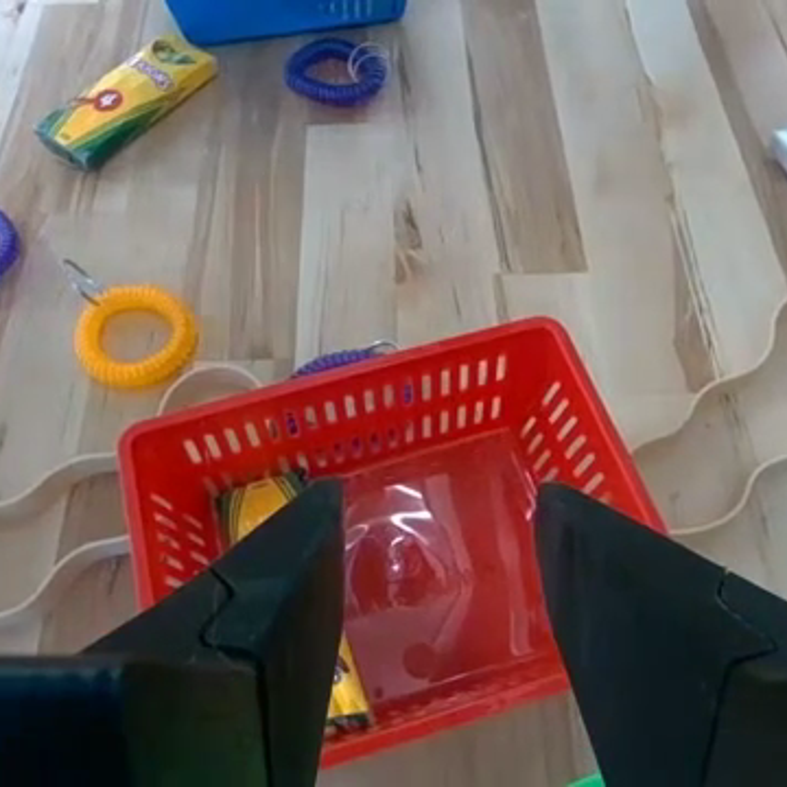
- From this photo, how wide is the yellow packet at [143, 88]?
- 3.8 centimeters
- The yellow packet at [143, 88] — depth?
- 36.7 centimeters
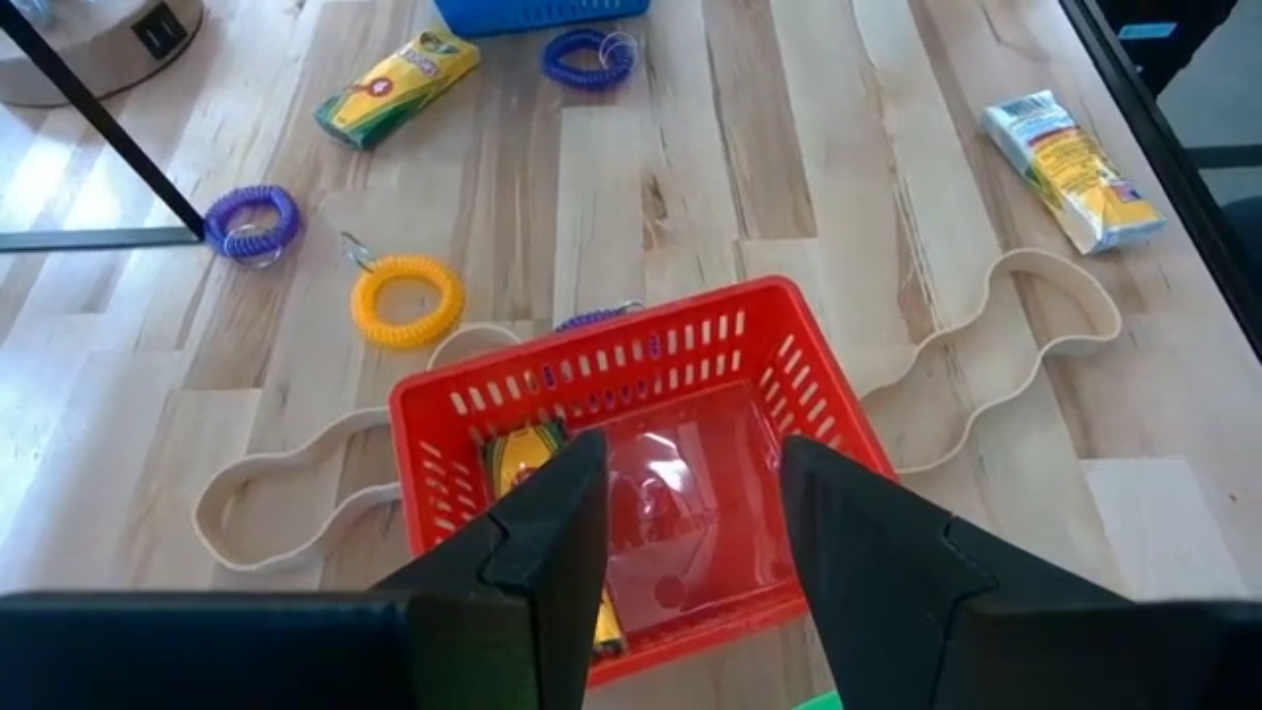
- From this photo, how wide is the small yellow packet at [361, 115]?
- 3.5 centimeters
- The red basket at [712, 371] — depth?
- 27.1 centimeters
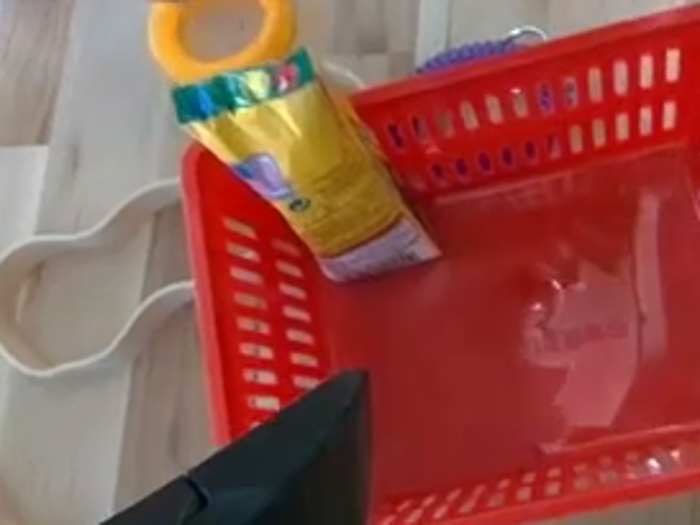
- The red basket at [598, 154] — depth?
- 25.2 centimeters
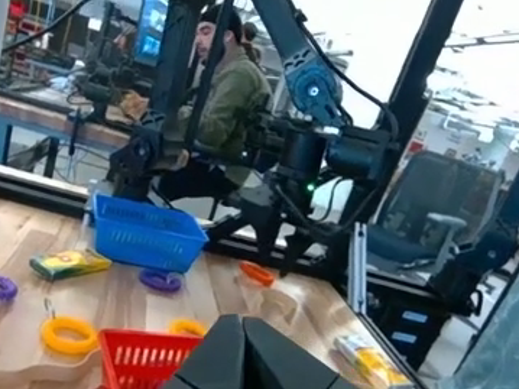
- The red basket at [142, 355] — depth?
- 37.9 centimeters
